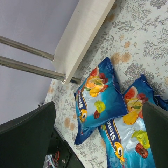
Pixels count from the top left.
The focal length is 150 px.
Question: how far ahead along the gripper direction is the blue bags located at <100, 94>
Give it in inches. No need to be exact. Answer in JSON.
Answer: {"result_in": 6}

